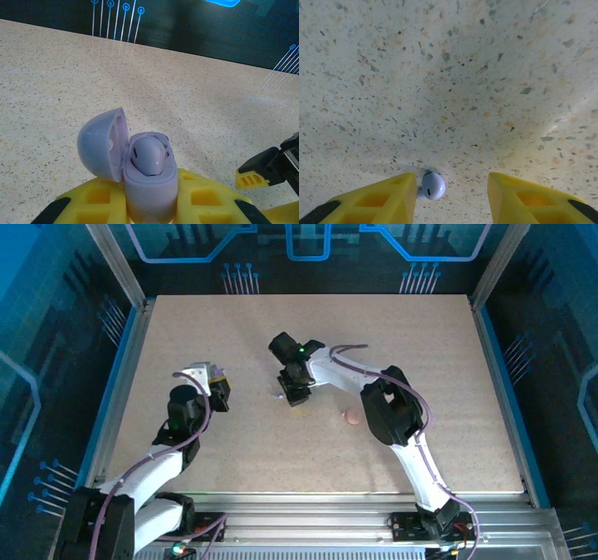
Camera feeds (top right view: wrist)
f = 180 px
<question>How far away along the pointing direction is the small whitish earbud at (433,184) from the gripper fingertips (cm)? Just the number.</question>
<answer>1.2</answer>
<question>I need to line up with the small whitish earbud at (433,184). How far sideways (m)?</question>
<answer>left 0.011</answer>
